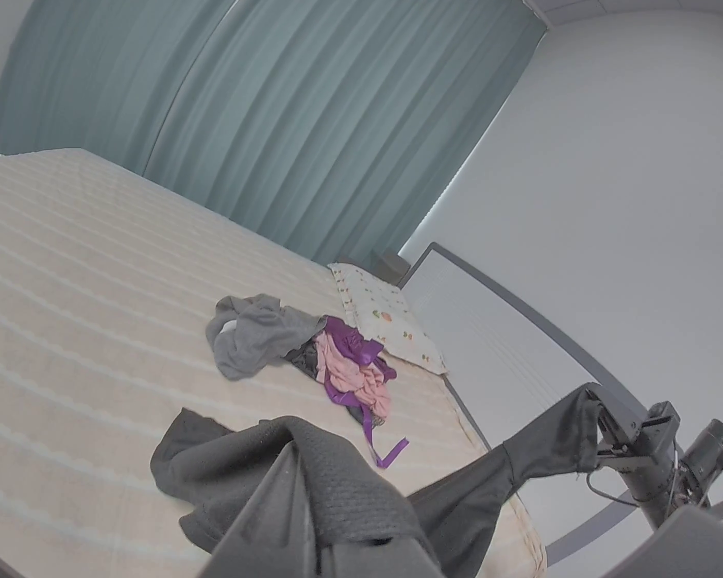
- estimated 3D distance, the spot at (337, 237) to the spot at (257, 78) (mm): 1085
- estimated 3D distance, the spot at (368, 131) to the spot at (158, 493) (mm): 1768
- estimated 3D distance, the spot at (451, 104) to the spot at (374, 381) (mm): 1765
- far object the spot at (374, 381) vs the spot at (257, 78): spot at (257, 78)
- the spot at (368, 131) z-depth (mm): 1483
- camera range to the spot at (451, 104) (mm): 1525
